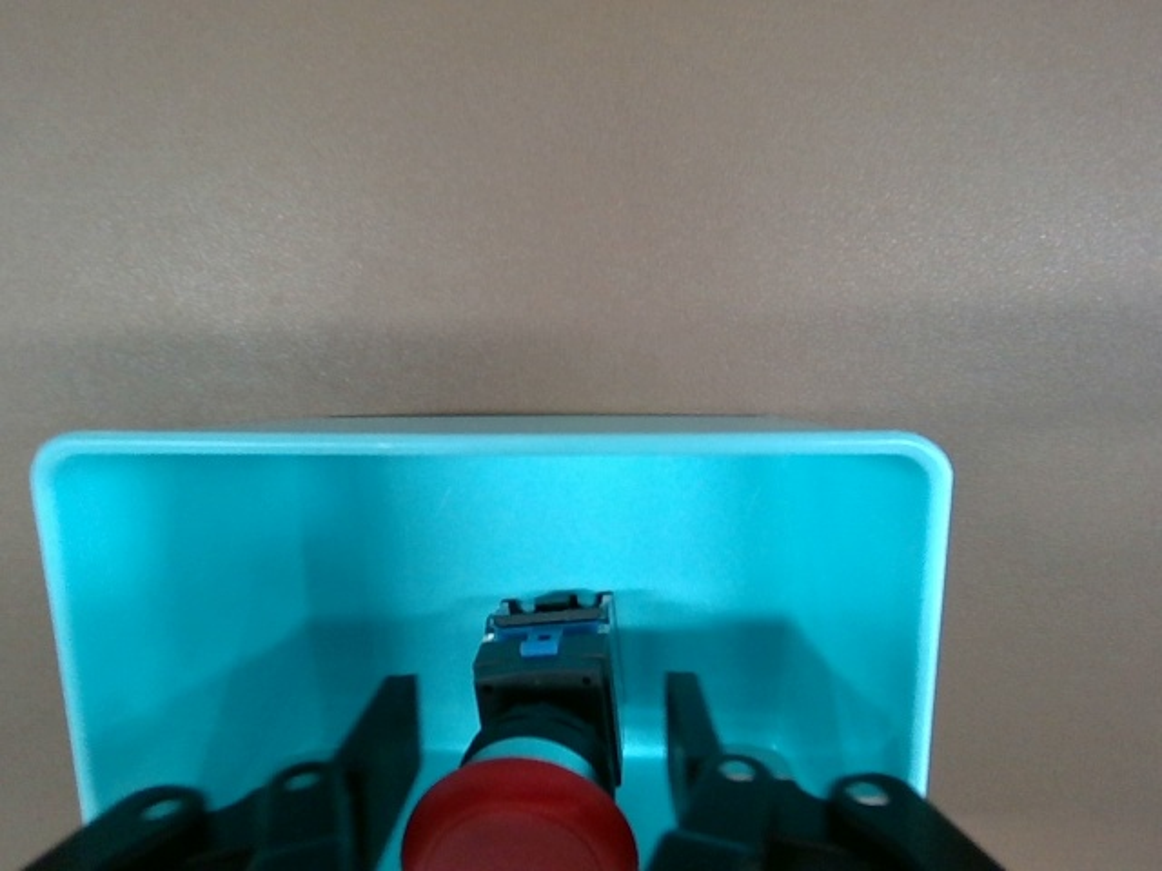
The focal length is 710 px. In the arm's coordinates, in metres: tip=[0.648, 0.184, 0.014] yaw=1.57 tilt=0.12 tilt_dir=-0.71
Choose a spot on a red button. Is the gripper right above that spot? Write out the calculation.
Red button: pixel (538, 799)
Spot straight below the gripper: (554, 662)
Error right in the picture ≈ 0.008 m (measured in the arm's xy plane; from this camera angle, the point appears left of the landing spot)
Error up in the picture ≈ 0.018 m (measured in the arm's xy plane; from this camera angle, the point appears below the landing spot)
Picture right, in the arm's axes = (cos(yaw), sin(yaw)) = (cos(1.57), sin(1.57)) = (0.001, 1.000)
Picture up, in the arm's axes = (-sin(yaw), cos(yaw)) = (-1.000, 0.001)
Move = error right × picture right + error up × picture up = 0.008 × (0.001, 1.000) + 0.018 × (-1.000, 0.001) = (-0.018, 0.008) m
Goal = tip + move = (0.648, 0.184) + (-0.018, 0.008) = (0.630, 0.192) m
Distance to move = √((-0.018)² + 0.008²) = 0.01970 m
Lined up (within 0.02 m)? 0.01970 < 0.02, so yes
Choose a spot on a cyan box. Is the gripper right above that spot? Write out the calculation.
Cyan box: pixel (491, 443)
Spot straight below the gripper: (554, 662)
Error right in the picture ≈ 0.001 m
Error up in the picture ≈ 0.071 m
Picture right, in the arm's axes = (cos(yaw), sin(yaw)) = (cos(1.57), sin(1.57)) = (0.001, 1.000)
Picture up, in the arm's axes = (-sin(yaw), cos(yaw)) = (-1.000, 0.001)
Move = error right × picture right + error up × picture up = 0.001 × (0.001, 1.000) + 0.071 × (-1.000, 0.001) = (-0.071, 0.001) m
Goal = tip + move = (0.648, 0.184) + (-0.071, 0.001) = (0.577, 0.185) m
Distance to move = √((-0.071)² + 0.001²) = 0.071 m
Lined up (within 0.02 m)? 0.071 ≥ 0.02, so no
